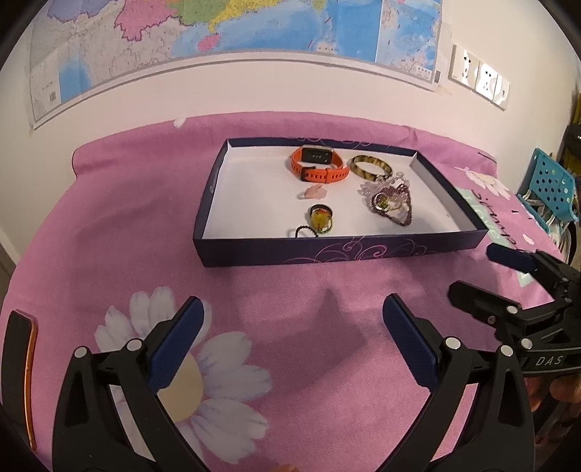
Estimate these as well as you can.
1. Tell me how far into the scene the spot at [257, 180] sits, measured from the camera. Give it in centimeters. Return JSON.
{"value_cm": 25.2}
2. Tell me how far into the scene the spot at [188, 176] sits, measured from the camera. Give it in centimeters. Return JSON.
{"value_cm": 26.4}
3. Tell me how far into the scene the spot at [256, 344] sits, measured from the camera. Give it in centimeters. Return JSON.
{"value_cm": 12.9}
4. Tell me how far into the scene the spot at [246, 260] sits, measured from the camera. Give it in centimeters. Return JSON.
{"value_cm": 16.4}
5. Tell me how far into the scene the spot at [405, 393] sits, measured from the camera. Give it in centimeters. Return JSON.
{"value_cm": 10.5}
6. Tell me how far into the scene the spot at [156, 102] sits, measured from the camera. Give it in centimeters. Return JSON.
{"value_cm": 28.4}
